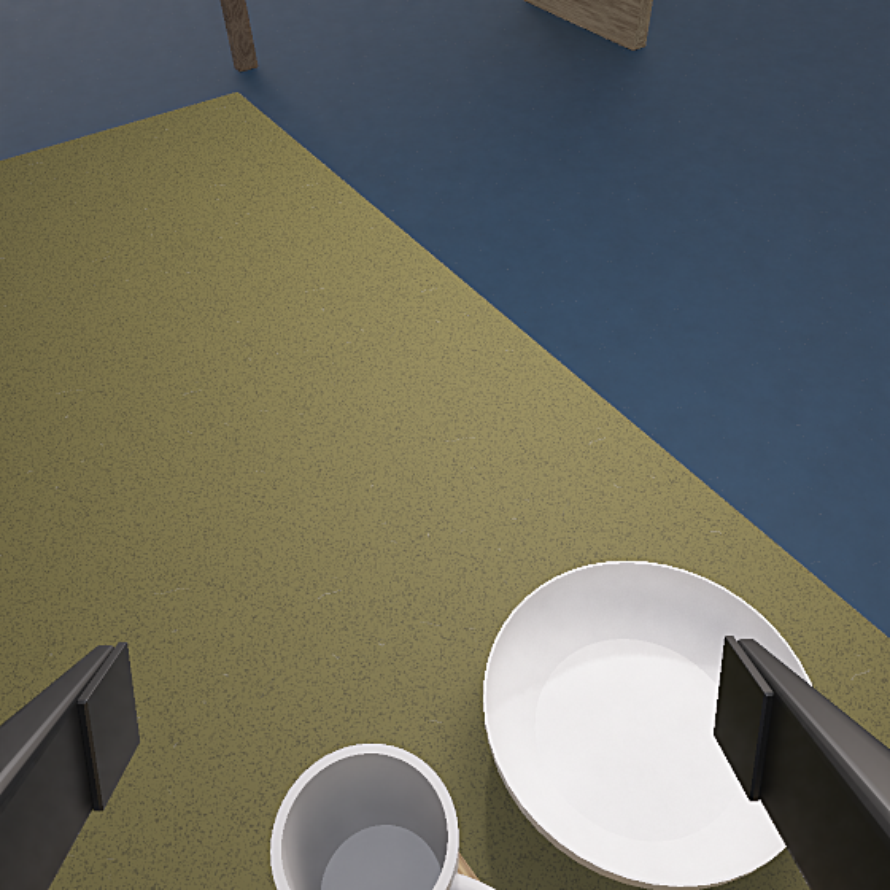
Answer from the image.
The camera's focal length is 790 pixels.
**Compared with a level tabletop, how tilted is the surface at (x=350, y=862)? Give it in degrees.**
Around 0°

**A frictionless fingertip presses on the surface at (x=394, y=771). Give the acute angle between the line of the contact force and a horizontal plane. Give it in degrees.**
Around 0°

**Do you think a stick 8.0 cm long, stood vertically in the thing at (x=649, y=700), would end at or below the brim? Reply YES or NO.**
NO

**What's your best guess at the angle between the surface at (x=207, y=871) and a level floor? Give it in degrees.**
Around 0°

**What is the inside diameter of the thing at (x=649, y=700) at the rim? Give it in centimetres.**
Around 15.8 cm

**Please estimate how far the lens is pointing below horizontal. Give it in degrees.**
Around 48°

